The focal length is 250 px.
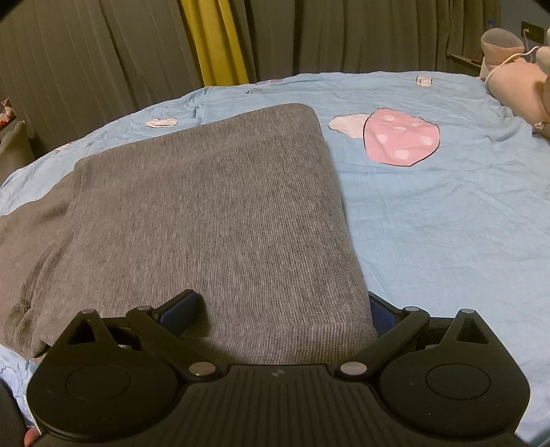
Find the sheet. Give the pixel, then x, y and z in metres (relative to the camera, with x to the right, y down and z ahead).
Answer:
(447,219), at (0.142, -0.008, 0.180)

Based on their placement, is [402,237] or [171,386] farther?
[402,237]

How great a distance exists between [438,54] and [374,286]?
5.034ft

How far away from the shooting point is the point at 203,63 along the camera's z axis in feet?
3.430

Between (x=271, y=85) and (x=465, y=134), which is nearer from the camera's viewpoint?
(x=465, y=134)

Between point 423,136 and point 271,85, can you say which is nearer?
point 423,136

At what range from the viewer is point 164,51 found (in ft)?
3.183

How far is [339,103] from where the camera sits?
14.54 inches

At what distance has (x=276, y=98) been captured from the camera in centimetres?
42.3

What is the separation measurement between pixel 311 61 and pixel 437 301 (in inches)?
52.73

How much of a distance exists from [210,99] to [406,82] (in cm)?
43.5

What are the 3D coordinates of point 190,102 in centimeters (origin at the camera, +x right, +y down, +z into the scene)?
(-20.4, -29.7, 51.6)

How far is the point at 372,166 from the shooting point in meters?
0.244

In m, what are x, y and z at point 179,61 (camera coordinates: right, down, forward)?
(-0.509, -0.865, 1.033)

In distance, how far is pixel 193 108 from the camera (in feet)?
1.551

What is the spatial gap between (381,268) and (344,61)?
4.379 ft

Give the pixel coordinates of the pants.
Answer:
(205, 213)

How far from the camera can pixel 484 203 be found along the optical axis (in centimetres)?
18.2

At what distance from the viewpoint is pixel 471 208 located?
0.597ft
